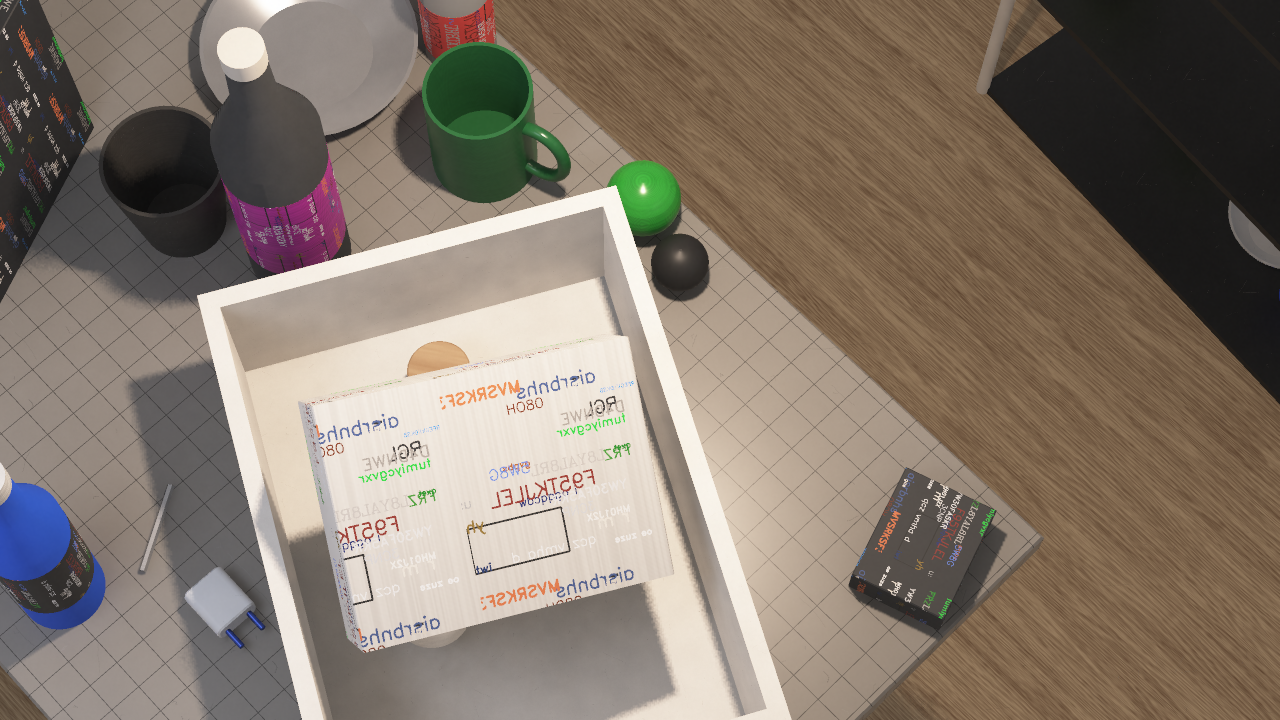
### From the viewpoint of this shot, is the plug at (222,604) under 3.6 meters away?
yep

### From the viewpoint of this shot, is the cup at (166,179) under 3.3 meters away?
yep

### From the viewpoint of this shot, is the mug at (481,106) under 4 meters away?
yep

### From the viewpoint of this shot, is the box at (922,548) under 4 meters away?
yep

### From the viewpoint of this shot, is the spot at pixel (1196,666) under 1 meter away?
nope

### From the viewpoint of this shot, is the spot at pixel (108,150) under 0.9 meters away?
nope

### Need depth of the spot at pixel (957,534) from the camera. In m, please.
1.65 meters

